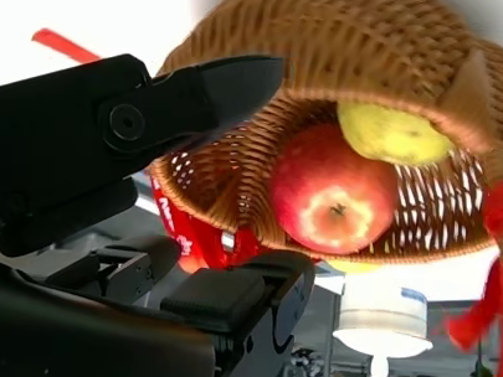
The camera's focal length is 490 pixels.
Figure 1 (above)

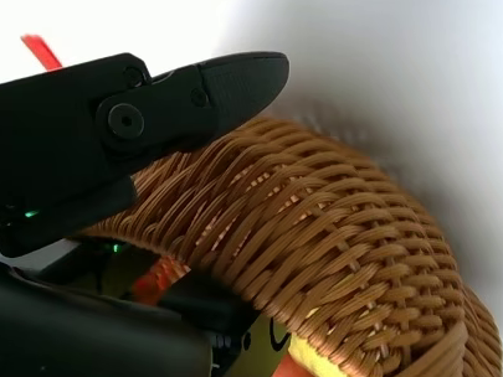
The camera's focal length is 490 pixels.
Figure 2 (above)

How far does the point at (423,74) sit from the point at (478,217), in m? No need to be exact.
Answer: 0.07
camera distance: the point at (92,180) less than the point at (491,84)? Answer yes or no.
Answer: yes
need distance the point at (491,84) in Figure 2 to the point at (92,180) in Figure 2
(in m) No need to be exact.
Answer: 0.13
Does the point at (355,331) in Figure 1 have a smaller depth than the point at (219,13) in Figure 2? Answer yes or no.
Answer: no
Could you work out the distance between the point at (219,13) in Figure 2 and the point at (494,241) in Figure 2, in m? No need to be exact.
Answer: 0.14
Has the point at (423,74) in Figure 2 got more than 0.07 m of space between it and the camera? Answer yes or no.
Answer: yes
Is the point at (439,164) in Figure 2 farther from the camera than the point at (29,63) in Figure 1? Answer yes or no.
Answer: no
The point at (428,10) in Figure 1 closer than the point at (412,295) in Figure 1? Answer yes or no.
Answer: yes
